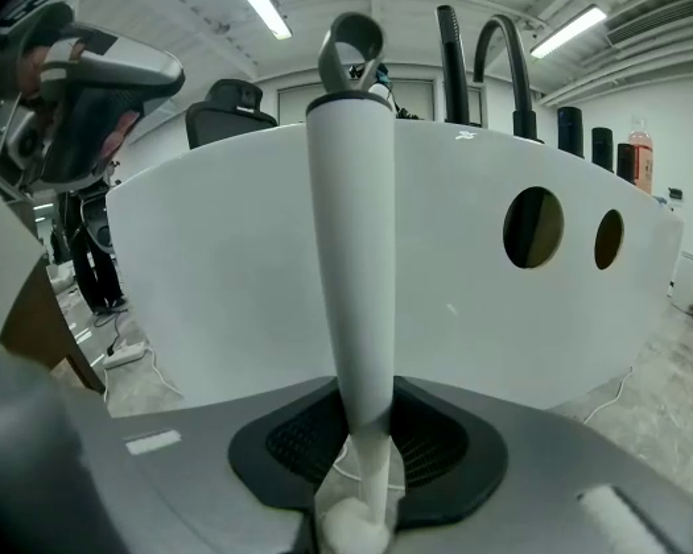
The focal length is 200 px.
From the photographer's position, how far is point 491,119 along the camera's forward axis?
209.9 cm

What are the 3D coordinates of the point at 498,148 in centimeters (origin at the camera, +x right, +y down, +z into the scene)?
(14.8, -13.1, 14.4)

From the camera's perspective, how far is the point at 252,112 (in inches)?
30.43

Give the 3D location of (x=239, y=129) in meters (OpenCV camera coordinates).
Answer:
(-0.531, -0.696, 0.782)

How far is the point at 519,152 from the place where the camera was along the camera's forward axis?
140mm

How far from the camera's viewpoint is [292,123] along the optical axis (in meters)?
2.706

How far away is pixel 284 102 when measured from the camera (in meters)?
2.578

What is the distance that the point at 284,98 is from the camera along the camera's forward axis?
255.2 cm

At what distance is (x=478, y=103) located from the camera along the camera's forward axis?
84.40 inches

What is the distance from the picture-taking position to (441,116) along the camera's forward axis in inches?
90.00

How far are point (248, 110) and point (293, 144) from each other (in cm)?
99.0

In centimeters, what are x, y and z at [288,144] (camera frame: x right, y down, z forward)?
(-5.8, -12.6, 16.9)

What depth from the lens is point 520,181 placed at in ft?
0.497
